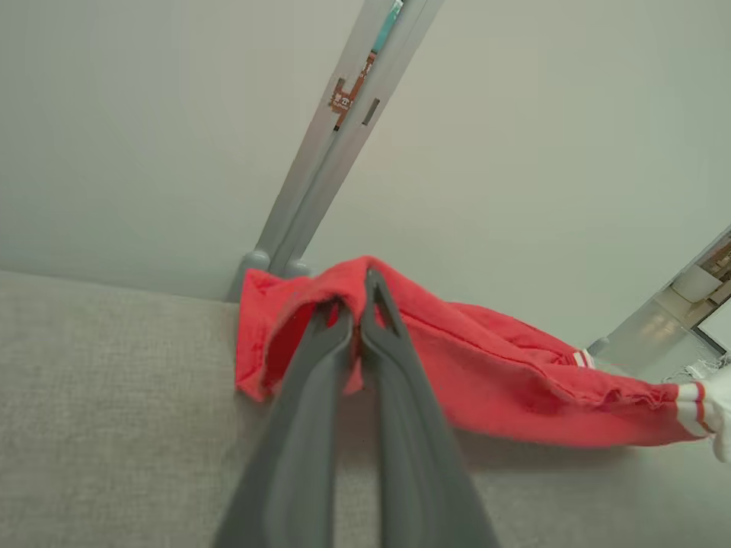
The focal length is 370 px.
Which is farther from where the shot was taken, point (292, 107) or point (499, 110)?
point (499, 110)

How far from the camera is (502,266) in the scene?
0.745 meters

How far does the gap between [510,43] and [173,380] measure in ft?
1.748

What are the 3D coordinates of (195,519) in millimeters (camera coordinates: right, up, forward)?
(-67, -97, 143)

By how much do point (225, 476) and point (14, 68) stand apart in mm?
440

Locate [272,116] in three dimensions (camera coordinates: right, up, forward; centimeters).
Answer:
(-11.1, 19.1, 43.2)

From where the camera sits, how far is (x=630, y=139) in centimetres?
63.8

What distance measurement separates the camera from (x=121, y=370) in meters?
0.177

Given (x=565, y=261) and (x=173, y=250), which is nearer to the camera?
(x=173, y=250)

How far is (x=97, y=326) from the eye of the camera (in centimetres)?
19.1

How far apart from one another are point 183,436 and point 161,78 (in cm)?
37.6

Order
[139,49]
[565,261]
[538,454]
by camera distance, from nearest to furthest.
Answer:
[538,454] → [139,49] → [565,261]

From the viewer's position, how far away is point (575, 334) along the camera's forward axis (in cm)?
101.9

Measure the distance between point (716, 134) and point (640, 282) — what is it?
15.15 inches

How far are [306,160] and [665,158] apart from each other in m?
0.674

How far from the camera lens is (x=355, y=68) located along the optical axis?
0.429 meters

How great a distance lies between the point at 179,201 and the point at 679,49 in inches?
30.08

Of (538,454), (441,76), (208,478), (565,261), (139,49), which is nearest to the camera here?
(208,478)

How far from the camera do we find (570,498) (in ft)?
0.874

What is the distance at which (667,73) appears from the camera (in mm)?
574

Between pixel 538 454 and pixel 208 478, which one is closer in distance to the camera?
pixel 208 478

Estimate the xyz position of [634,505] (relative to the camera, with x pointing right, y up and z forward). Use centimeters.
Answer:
(20.9, -18.1, 29.5)

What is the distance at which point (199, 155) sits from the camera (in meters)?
0.434
